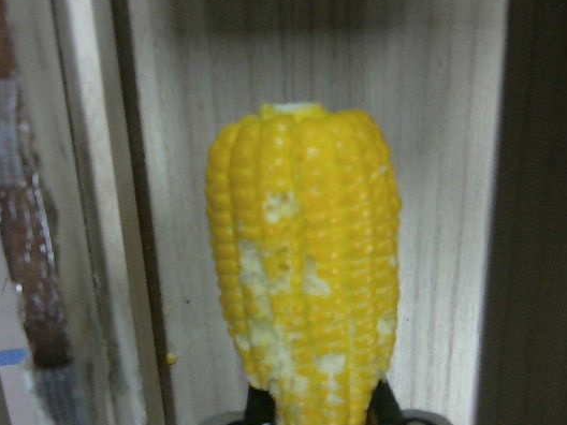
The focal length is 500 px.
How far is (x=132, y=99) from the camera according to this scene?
0.579ft

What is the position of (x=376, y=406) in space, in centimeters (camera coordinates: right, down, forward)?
(2.4, 4.9, 12.8)

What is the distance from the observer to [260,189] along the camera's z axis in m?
0.114

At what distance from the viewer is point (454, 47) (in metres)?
0.179

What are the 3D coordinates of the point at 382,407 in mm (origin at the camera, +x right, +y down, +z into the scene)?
(25, 49, 127)

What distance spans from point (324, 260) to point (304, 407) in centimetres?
4.0

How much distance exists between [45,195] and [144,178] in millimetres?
86

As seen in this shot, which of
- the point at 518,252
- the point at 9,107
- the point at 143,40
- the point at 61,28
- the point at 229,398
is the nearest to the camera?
the point at 9,107

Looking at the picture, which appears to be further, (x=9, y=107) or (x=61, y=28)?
(x=61, y=28)

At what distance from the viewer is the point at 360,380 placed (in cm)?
12.9

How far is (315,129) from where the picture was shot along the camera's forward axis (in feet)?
0.384

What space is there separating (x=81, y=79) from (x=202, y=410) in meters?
0.154

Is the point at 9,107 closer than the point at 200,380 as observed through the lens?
Yes

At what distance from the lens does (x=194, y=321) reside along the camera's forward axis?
0.207 metres

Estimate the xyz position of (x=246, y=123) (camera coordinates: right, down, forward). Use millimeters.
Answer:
(-9, -21, 121)

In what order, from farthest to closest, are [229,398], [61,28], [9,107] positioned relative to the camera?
[229,398], [61,28], [9,107]

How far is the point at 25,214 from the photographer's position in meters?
0.097

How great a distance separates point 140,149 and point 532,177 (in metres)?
0.147

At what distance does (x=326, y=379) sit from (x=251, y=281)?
0.031m

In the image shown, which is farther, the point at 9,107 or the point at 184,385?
the point at 184,385

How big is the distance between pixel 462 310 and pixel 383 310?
0.313ft

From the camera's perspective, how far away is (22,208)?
0.097m

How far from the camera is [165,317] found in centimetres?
20.5
